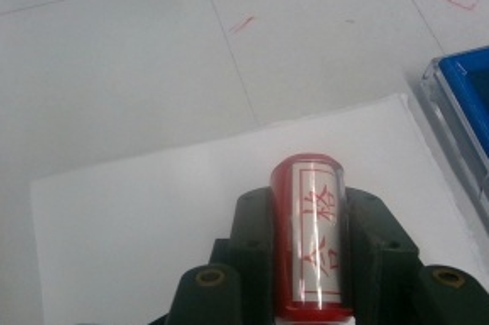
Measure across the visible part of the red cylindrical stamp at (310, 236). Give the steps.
True size ≈ 4.1 cm
Endpoints: (307, 154), (314, 323)
Size in pixels = sqrt((314 - 307)^2 + (323 - 154)^2) = 169 px
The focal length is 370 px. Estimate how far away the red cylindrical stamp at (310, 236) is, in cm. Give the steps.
Distance from the camera = focal length * true size / size in pixels = 370 * 4.1 / 169 = 9.0 cm
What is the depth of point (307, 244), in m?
0.09
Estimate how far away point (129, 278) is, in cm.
12.8
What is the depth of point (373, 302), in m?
0.07
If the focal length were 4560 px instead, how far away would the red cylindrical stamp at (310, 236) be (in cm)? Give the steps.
Distance from the camera = focal length * true size / size in pixels = 4560 * 4.1 / 169 = 110.6 cm
